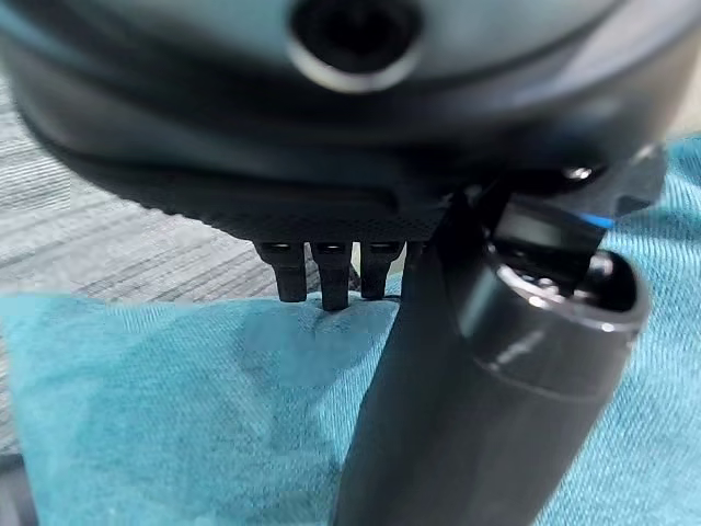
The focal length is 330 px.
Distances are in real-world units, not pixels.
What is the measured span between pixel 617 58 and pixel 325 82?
3.8 cm

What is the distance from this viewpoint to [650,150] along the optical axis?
0.189 ft

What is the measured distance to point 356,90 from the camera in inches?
1.83

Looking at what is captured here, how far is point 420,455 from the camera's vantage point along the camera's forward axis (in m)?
0.07

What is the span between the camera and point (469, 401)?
0.06 meters

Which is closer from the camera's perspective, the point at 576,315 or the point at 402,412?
the point at 576,315

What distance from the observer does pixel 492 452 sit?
6.3 centimetres

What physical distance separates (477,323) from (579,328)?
15mm

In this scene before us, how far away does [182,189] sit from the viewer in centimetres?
6.3

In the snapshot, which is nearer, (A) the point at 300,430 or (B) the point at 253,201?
(B) the point at 253,201

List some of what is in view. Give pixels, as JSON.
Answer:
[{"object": "blue cloth", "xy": [154, 416]}]

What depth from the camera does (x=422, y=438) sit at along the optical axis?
0.07 m

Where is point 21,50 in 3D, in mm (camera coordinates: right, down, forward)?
(-46, -30, 42)

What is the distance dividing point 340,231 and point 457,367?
1.76 inches

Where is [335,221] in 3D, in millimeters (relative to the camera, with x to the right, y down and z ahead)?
(-7, -13, 80)

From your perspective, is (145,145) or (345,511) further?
(345,511)

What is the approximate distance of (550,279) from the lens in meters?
0.06
